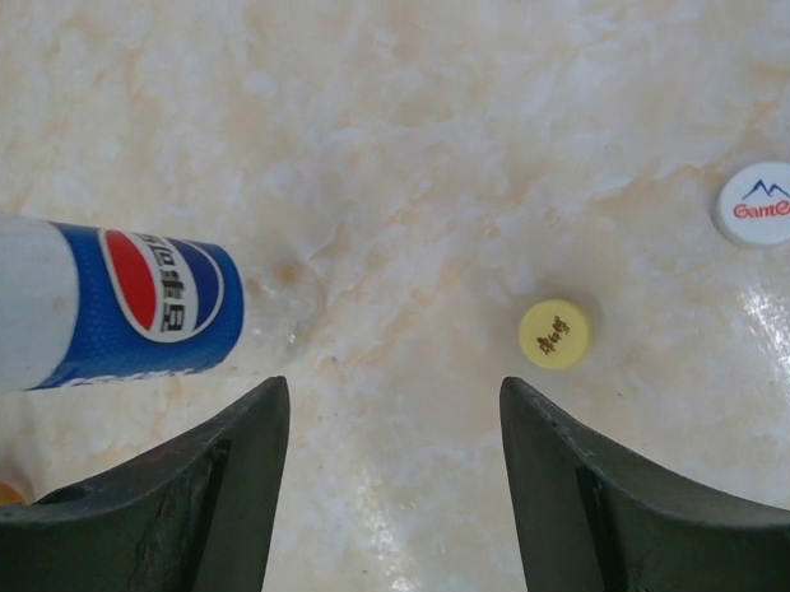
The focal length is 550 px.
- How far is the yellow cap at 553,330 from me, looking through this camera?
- 232 millimeters
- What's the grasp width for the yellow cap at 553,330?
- 30 millimeters
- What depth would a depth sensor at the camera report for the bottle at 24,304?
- 152 millimeters
